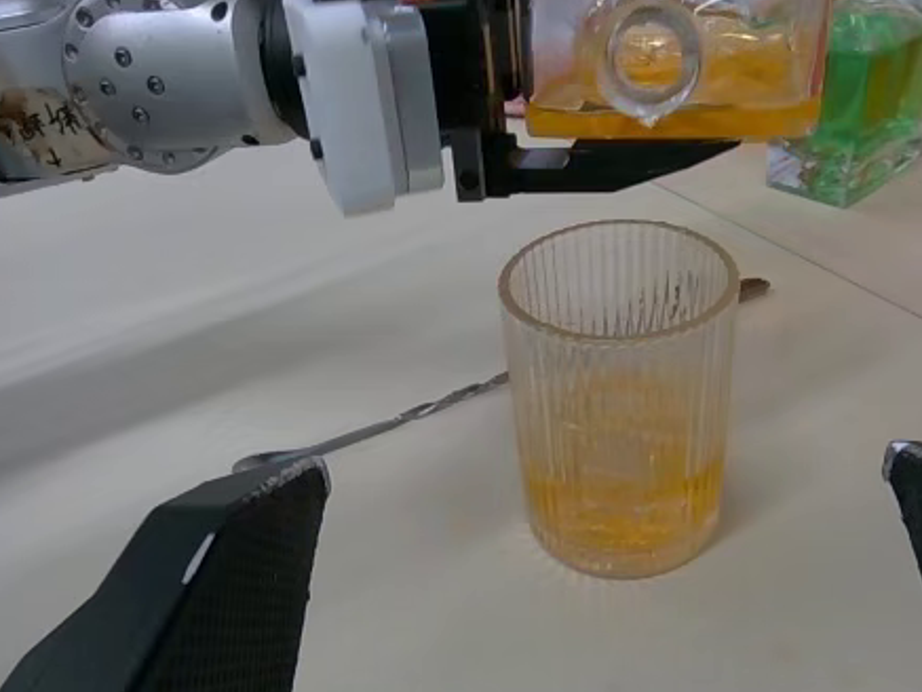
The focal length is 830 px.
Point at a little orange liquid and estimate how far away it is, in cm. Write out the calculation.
Pixel: (623, 494)
Endpoints: (524, 476), (720, 476)
Size in the image = 720 - 524 = 196 px
True size ≈ 6.1 cm
Distance from the camera = focal length × true size / size in the image = 830 × 6.1 / 196 = 25.8 cm
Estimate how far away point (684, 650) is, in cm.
24.3
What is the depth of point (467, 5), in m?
0.21
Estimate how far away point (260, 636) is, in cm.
7.9
